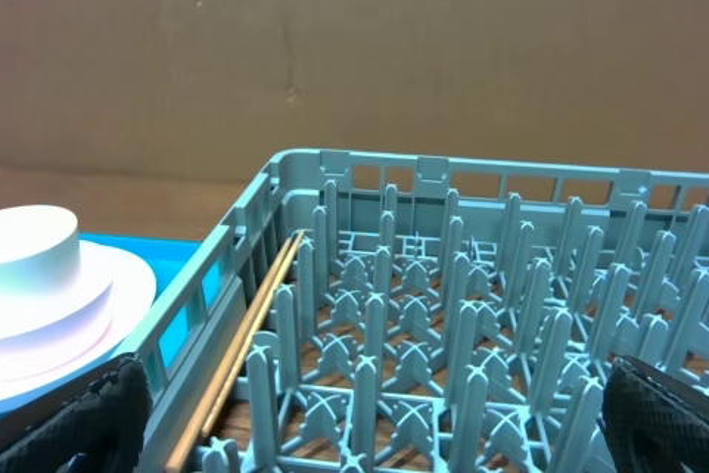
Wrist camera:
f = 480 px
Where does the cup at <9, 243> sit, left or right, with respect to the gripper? Left
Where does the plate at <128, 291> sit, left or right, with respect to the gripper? Left
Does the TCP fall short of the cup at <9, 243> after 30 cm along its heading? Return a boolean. False
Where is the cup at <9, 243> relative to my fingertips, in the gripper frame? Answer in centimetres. Left by 23.5 cm / down by 7.7 cm / forward by 19.2 cm
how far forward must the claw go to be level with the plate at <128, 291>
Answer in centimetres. 23.9 cm
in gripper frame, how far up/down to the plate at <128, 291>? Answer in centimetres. Down by 14.5 cm
